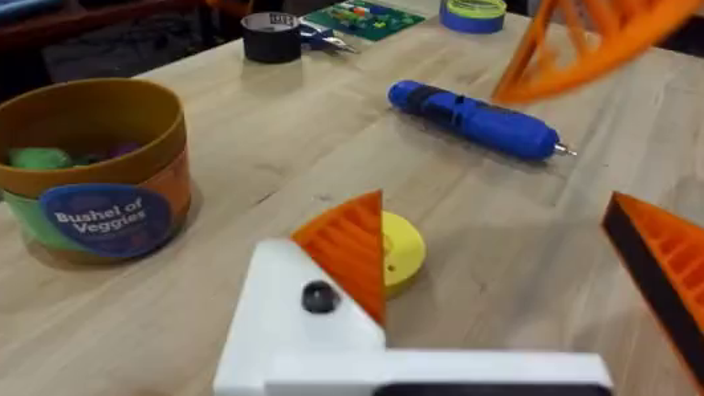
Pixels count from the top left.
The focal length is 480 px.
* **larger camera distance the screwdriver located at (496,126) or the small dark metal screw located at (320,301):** the screwdriver
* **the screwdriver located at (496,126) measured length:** 22.7 cm
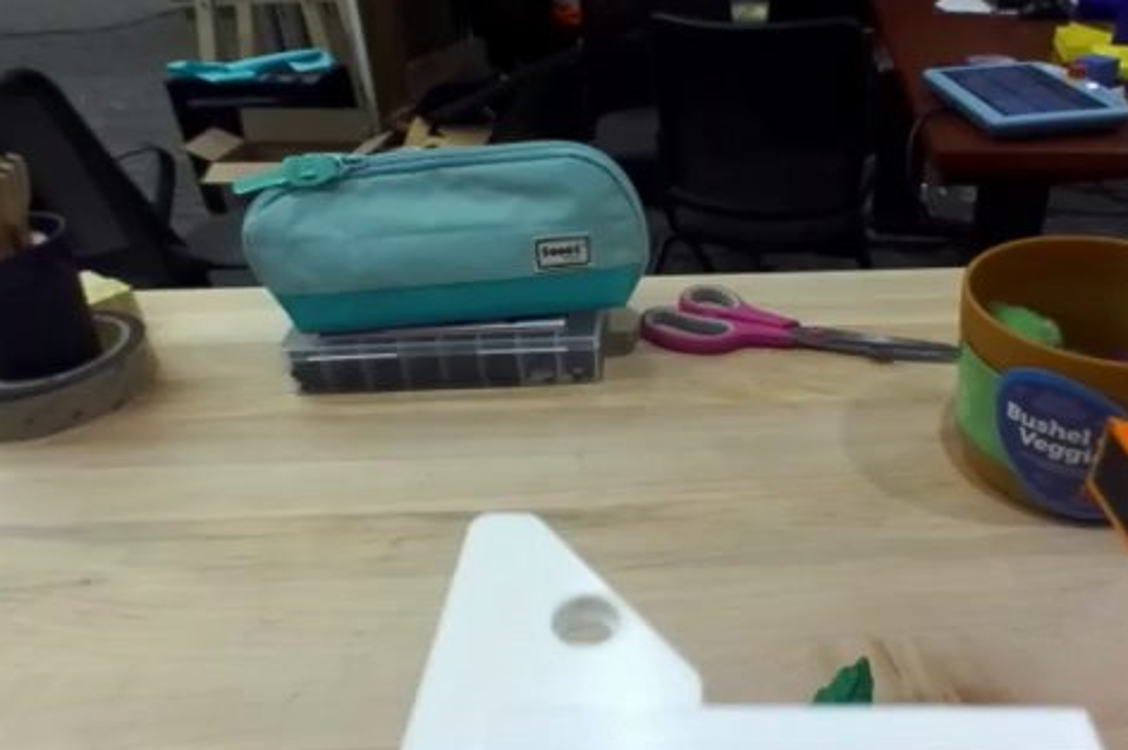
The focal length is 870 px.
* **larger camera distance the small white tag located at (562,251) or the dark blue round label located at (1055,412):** the small white tag
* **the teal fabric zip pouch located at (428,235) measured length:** 26.0 cm
